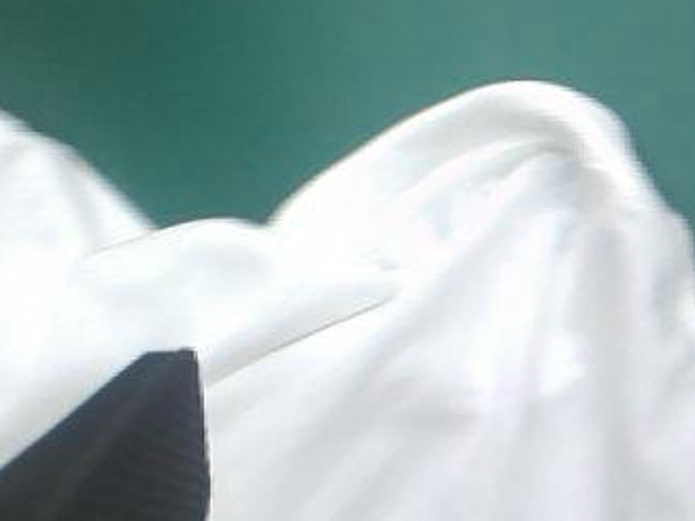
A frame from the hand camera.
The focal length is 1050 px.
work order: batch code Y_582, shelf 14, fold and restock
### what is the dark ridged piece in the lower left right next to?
it's right next to some white, wrinkled fabric.

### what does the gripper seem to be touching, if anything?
looks like white cloth

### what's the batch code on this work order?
the batch code is Y_582.

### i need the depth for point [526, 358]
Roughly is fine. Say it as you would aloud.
eleven inches

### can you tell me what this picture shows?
a close-up of bunched-up white fabric against a plain green background, with a dark ridged piece poking in at the lower left.

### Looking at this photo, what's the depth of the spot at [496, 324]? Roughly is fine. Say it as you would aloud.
eleven inches

